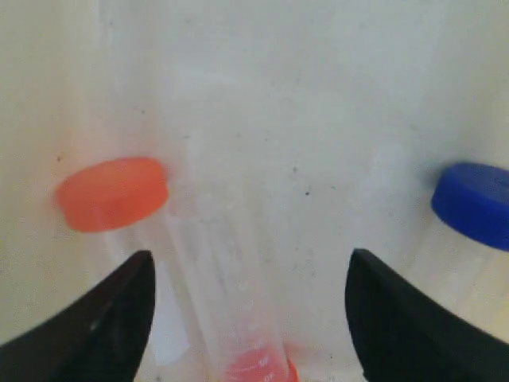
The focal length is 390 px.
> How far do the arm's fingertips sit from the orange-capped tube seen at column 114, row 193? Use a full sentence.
Measured at the fingertips, my distance to the orange-capped tube seen at column 114, row 193 is 5.2 cm.
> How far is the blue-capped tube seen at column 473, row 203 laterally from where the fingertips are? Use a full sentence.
In the left-right direction, the blue-capped tube seen at column 473, row 203 is displaced from the claw by 6.4 cm to the right.
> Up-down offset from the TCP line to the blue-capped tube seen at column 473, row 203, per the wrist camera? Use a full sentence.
According to the wrist camera, the blue-capped tube seen at column 473, row 203 sits relative to the claw's center line at 2.5 cm up.
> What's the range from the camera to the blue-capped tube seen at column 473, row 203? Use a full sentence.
The z-distance from the camera to the blue-capped tube seen at column 473, row 203 is 11.3 cm.
